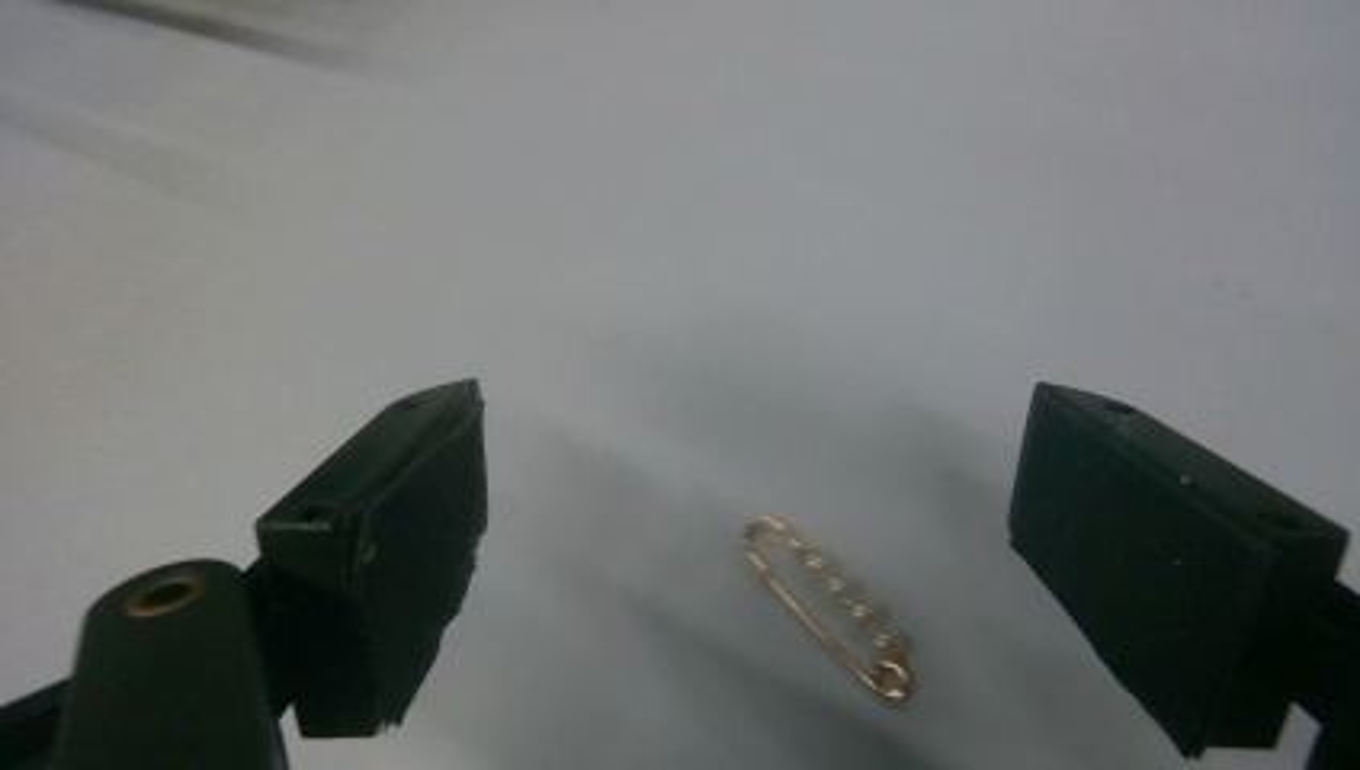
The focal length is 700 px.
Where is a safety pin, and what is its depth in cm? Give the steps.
Position in the image: (825, 607)
Opposite edges: (749, 523), (913, 687)
Size in the image = √((913 − 749)² + (687 − 523)²) = 232 px
Physical size ≈ 3.9 cm
Depth = focal length × physical size / size in the image = 700 × 3.9 / 232 = 11.8 cm
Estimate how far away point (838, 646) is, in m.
0.121
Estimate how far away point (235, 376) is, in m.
0.172
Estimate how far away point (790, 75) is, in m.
0.208
